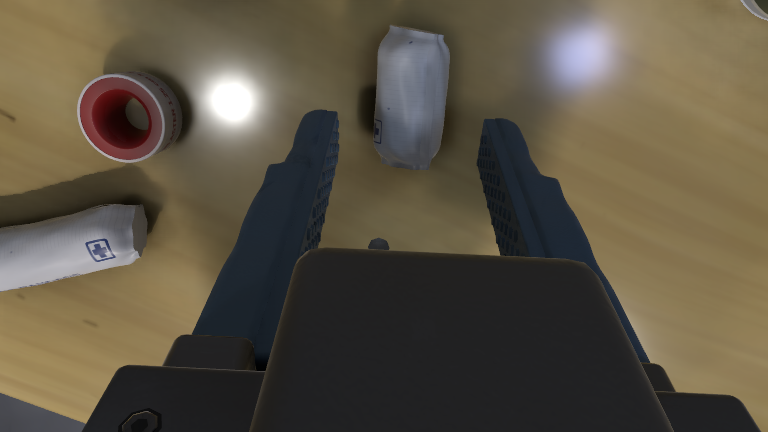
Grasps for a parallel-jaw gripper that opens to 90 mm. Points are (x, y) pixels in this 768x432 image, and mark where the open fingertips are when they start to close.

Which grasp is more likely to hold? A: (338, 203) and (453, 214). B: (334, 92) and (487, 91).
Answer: B

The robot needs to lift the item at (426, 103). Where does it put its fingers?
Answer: [[347, 92], [471, 106]]

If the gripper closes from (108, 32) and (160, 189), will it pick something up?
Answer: Yes

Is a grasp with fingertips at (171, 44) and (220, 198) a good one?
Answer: No

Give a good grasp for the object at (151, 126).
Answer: [[108, 44], [166, 178]]

